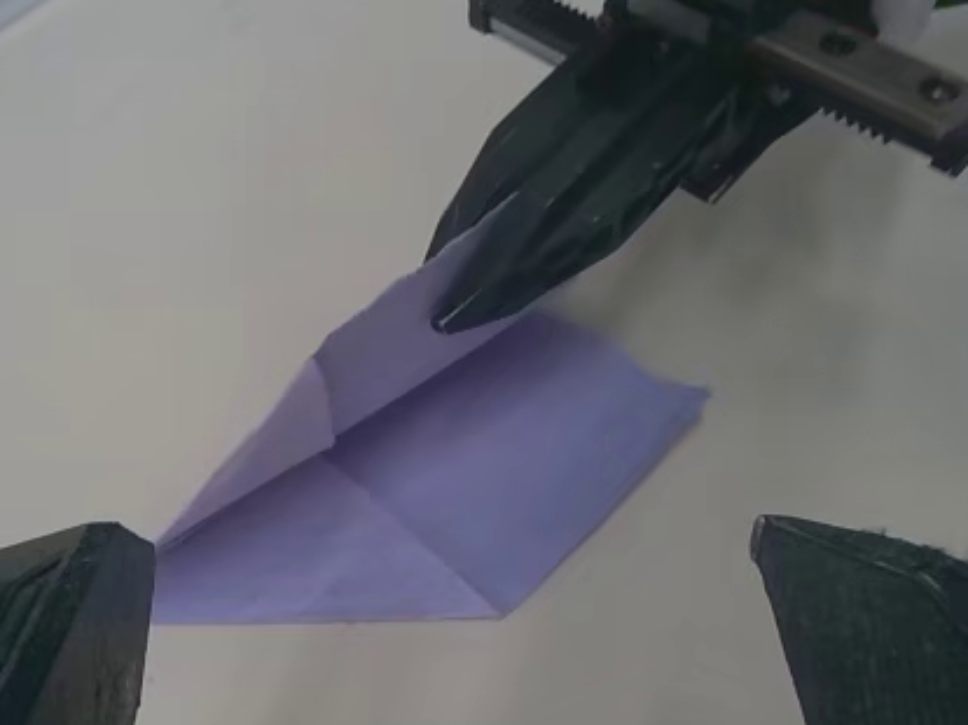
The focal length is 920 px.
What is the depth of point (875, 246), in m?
0.233
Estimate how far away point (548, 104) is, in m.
0.190
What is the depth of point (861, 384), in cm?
21.0
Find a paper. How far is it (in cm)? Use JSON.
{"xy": [429, 471], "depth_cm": 21.4}
